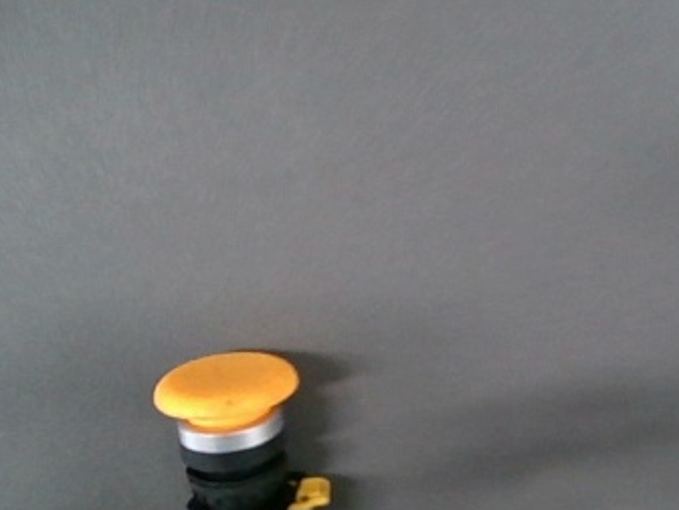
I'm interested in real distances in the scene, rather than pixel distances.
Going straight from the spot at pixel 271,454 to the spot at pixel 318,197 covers 0.074 m.
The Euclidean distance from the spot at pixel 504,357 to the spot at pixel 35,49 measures 0.159 m.
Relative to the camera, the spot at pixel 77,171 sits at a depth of 0.239 m.
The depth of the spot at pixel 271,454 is 0.221 m.
